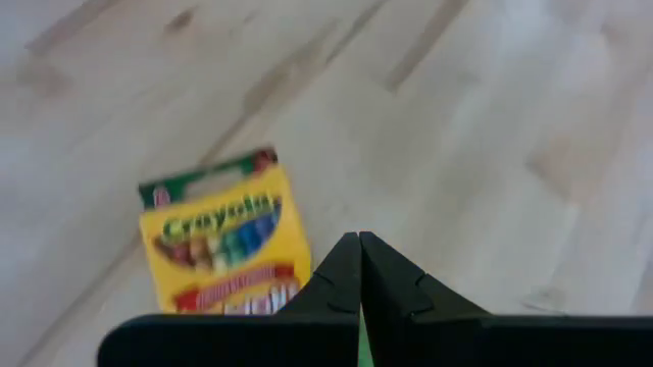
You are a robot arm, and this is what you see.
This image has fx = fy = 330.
Query: how far away is pixel 102,325 from the yellow-and-green crayon box at 225,248
In m, please.
Result: 0.065
Query: 0.07 metres — is pixel 306,218 closer than that to the camera? Reply YES or NO.
Result: NO
Query: Quick check: how far is pixel 306,218 from pixel 272,99 (m)?
Result: 0.070
Query: Check whether pixel 272,99 lies at a greater depth than pixel 102,325. Reply YES or NO.
Result: YES
Query: Which one's further back, pixel 350,65 or the yellow-and-green crayon box at 225,248?
Result: pixel 350,65
